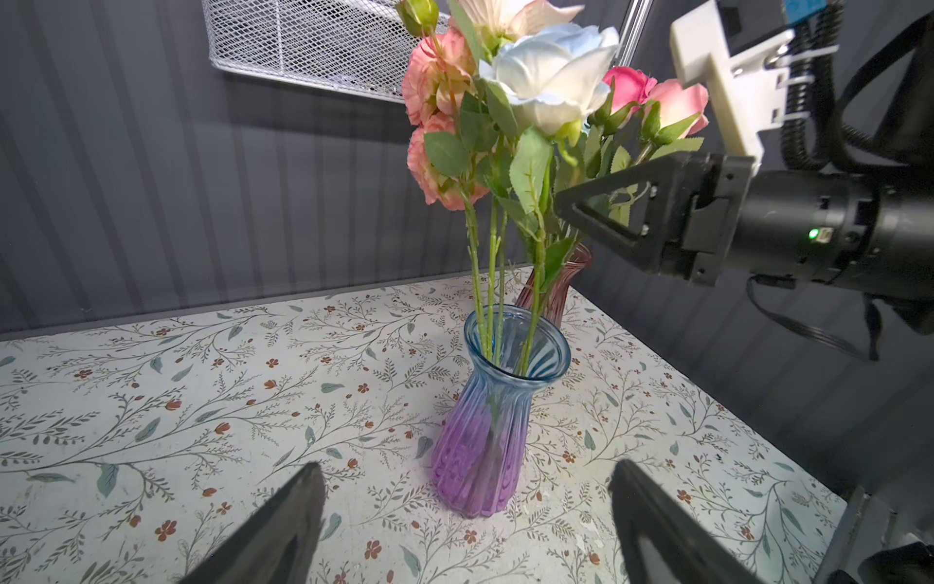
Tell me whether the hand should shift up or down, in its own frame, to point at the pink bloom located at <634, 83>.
Shift up.

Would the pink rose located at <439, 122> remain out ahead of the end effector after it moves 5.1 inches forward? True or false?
true

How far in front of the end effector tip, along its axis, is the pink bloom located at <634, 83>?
I'd say 30.6 centimeters.

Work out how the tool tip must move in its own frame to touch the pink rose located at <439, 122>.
It's 1.9 centimeters left, 8.3 centimeters up and 23.8 centimeters forward.

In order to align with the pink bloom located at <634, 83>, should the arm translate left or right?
The pink bloom located at <634, 83>? right.

